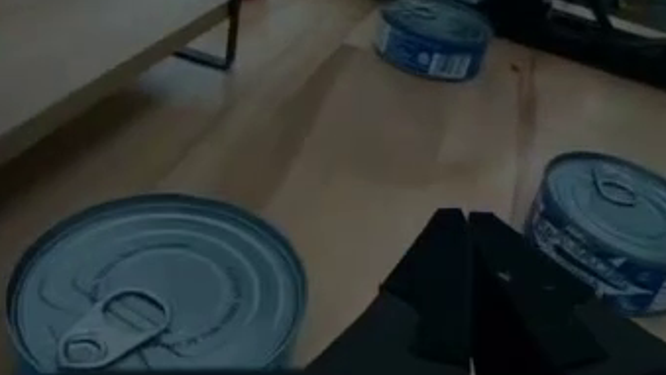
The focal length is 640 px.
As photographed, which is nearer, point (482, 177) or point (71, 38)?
point (71, 38)

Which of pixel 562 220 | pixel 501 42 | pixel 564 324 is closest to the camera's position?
pixel 564 324

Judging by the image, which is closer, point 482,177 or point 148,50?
point 148,50

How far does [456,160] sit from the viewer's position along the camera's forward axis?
1.172 feet

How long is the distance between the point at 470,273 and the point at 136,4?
0.302 m

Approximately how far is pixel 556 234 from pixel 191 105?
8.01 inches

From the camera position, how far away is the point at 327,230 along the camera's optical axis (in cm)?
28.8

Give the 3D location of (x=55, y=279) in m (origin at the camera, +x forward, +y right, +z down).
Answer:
(0.201, -0.080, 0.027)

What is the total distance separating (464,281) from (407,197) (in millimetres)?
242

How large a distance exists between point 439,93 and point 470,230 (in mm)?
339

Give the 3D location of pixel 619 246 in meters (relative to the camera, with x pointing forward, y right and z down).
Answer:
(0.260, 0.122, 0.026)

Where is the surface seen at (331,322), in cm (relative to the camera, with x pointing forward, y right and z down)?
(24.5, 0.0, 5.0)

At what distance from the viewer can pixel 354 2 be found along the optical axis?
532 mm

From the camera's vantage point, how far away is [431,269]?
0.265 feet

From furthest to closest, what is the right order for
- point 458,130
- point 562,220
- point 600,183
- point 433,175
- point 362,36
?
point 362,36 > point 458,130 > point 433,175 > point 600,183 > point 562,220

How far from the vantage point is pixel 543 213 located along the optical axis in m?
0.287

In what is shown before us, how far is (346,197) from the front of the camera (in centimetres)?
31.0

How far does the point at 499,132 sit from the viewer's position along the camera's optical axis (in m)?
0.394

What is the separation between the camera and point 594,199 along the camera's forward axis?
0.940 feet

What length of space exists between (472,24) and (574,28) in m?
0.138

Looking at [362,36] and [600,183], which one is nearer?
[600,183]

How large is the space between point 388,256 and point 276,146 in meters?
0.093

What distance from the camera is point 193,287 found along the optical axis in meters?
0.208
